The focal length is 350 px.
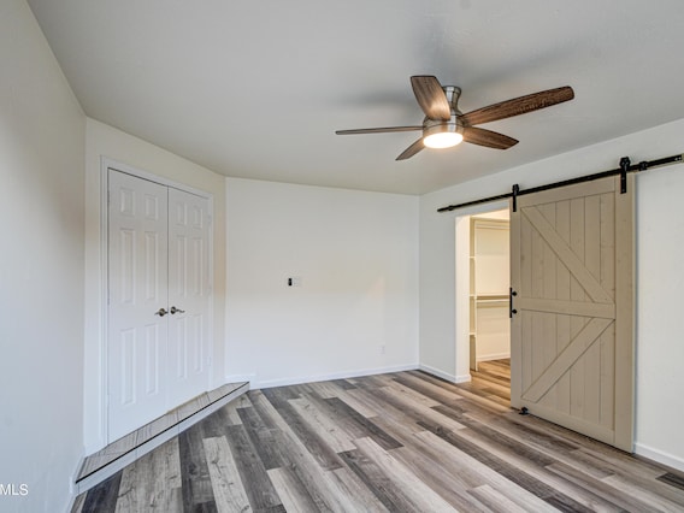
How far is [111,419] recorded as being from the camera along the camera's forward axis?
8.72 feet

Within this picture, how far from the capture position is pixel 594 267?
3.12 meters

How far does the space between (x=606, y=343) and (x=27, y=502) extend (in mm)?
3864

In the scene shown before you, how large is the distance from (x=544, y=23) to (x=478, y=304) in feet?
15.2

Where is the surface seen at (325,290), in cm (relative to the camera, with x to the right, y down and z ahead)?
(-22, 45, 466)

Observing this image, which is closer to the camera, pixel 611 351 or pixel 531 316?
pixel 611 351

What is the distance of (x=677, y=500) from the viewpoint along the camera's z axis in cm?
230

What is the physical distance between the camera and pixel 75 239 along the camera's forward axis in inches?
88.7

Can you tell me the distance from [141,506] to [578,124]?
3.90m

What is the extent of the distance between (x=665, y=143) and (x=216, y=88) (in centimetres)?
320

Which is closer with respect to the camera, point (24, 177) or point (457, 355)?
point (24, 177)

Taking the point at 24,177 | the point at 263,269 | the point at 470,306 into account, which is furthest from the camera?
the point at 470,306

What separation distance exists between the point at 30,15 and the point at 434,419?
3959 mm

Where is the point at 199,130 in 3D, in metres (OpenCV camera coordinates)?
(-1.13, -0.99, 2.74)

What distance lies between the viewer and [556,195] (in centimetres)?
339

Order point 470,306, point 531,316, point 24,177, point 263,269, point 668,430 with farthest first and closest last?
point 470,306 → point 263,269 → point 531,316 → point 668,430 → point 24,177

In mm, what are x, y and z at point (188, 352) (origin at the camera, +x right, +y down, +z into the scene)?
(-1568, 975, 3545)

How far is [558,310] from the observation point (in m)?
3.40

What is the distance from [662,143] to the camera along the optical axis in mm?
2735

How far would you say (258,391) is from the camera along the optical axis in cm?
415

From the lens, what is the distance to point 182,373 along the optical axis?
346cm

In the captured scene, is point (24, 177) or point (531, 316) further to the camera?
point (531, 316)

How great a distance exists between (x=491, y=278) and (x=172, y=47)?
553cm
